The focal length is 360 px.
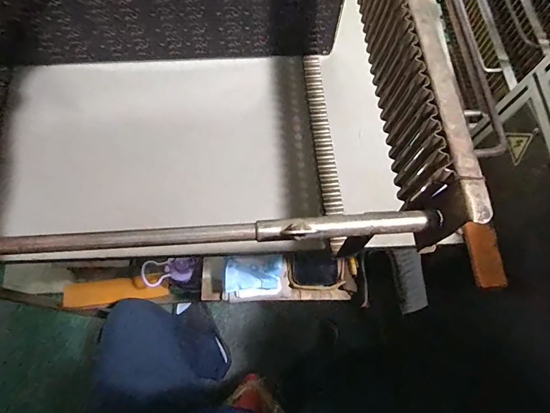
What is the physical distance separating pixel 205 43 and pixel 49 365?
1.154 metres

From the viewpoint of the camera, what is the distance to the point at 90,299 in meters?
0.923

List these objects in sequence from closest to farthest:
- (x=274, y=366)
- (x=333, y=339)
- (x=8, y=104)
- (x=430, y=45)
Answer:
1. (x=430, y=45)
2. (x=8, y=104)
3. (x=333, y=339)
4. (x=274, y=366)

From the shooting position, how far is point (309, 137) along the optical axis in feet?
1.655

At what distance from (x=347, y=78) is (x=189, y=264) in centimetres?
48.4

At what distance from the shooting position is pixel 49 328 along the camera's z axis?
1.157m

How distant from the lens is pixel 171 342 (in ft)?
2.928

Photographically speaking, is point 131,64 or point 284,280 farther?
point 284,280

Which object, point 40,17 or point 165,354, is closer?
point 40,17

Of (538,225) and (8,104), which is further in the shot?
(538,225)

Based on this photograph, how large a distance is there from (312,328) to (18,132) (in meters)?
0.925

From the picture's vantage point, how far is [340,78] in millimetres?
551

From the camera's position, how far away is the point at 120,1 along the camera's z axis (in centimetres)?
45.3

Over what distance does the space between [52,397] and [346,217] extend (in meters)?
1.303

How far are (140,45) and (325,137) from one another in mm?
295

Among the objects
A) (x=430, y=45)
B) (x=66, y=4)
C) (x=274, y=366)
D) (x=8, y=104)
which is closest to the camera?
(x=430, y=45)

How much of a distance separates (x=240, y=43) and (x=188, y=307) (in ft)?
3.019

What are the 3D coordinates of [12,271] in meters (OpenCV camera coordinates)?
(-0.660, 0.162, 0.904)

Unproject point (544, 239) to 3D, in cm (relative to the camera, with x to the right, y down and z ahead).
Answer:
(41.5, 5.0, 55.5)

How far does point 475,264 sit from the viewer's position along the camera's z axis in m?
0.432

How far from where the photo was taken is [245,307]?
1218 millimetres

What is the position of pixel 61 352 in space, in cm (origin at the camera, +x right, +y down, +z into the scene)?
(-69.2, 47.3, 116.5)

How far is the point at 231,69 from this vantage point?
0.537m
